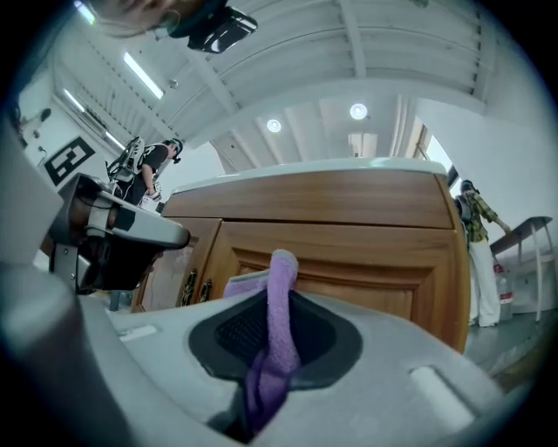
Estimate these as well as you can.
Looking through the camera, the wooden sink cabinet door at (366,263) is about 9.3 cm away.
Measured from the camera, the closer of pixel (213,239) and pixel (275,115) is pixel (213,239).
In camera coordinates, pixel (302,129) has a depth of 443.4 cm.
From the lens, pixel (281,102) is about 146.5 cm away.
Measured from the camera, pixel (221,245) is 16.3 cm away.
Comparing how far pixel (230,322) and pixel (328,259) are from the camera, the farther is pixel (328,259).
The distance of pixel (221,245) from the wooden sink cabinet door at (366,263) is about 16.3 cm.
